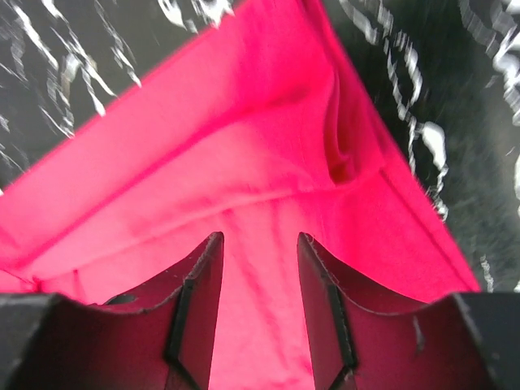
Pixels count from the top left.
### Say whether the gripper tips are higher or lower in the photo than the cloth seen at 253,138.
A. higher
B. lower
B.

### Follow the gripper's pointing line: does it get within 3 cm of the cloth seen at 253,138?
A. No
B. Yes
B.

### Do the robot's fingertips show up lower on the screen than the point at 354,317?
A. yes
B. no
B.

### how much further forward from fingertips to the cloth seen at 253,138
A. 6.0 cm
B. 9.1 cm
B.

